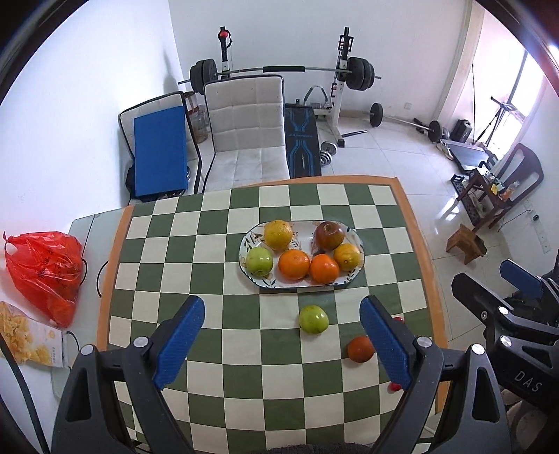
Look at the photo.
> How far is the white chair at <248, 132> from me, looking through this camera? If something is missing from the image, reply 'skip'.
~106.3 centimetres
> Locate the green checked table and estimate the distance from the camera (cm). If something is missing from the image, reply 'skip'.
<209, 251>, 49.5 centimetres
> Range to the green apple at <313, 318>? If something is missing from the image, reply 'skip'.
~37.6 centimetres
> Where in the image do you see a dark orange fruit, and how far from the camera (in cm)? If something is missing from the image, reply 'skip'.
<360, 348>, 34.1 centimetres
